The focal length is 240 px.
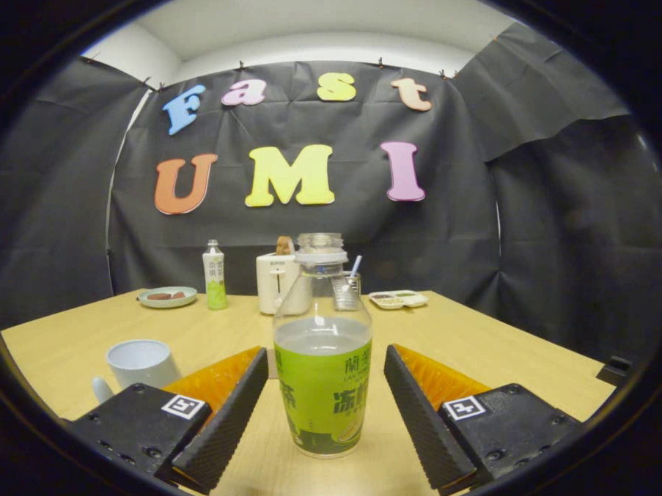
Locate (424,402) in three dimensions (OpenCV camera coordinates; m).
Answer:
(0.040, 0.076, 0.074)

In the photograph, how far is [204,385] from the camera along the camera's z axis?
0.279 feet

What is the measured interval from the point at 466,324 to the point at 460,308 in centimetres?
12.0

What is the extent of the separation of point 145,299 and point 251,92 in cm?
113.0

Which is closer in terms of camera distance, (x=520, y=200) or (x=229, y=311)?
(x=229, y=311)

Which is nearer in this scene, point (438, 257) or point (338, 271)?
point (338, 271)

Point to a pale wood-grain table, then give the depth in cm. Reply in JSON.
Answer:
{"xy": [478, 338], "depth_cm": 35.1}

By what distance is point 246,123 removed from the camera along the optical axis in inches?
34.28

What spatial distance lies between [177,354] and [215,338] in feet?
0.340

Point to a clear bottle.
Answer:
[322,353]

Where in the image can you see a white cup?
(141,363)

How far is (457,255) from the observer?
2.814ft

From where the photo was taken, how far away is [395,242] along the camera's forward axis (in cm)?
87.3

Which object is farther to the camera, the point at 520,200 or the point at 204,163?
the point at 204,163

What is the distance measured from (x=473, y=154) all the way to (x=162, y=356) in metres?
1.243

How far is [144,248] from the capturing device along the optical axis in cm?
80.3

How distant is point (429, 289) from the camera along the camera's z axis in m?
0.865

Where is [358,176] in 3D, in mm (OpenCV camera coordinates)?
(108, -318, 880)

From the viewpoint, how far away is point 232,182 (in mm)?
859

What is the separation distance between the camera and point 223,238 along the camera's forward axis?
0.846 meters
